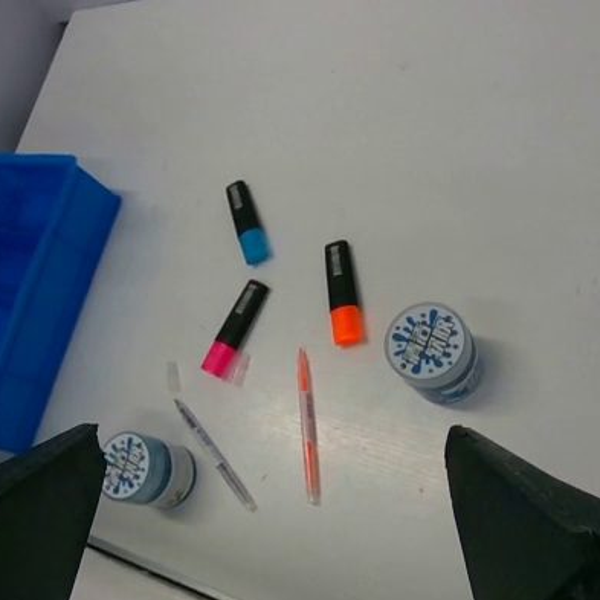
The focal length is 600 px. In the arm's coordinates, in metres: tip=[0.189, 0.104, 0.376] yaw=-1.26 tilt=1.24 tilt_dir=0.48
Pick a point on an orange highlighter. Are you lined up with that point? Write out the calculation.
Orange highlighter: at (342, 292)
Going straight down, the gripper lands at: (495, 525)
Offset right in the image ≈ -0.112 m
Offset up in the image ≈ 0.210 m
Image right, in the arm's axes = (cos(yaw), sin(yaw)) = (cos(-1.26), sin(-1.26)) = (0.306, -0.952)
Image up, in the arm's axes = (-sin(yaw), cos(yaw)) = (0.952, 0.306)
Move = offset right × image right + offset up × image up = -0.112 × (0.306, -0.952) + 0.210 × (0.952, 0.306) = (0.166, 0.171) m
New position = tip + move = (0.189, 0.104) + (0.166, 0.171) = (0.355, 0.275) m
Distance to move = √(0.166² + 0.171²) = 0.238 m
Lined up (within 0.02 m)? 0.238 ≥ 0.02, so no
